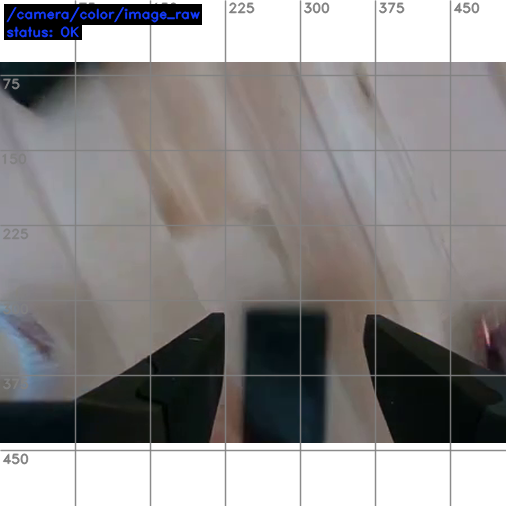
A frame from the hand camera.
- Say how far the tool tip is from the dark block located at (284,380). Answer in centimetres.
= 4.9
